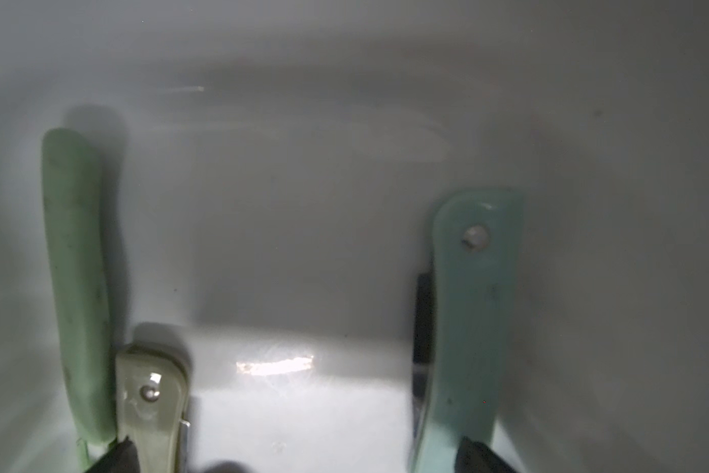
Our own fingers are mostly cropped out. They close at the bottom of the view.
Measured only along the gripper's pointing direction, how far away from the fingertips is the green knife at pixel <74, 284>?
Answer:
Along the tool axis, the green knife at pixel <74, 284> sits beyond the tool tip by 0.8in.
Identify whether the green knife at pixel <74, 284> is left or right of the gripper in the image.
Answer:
Measured against the claw, the green knife at pixel <74, 284> lies left.
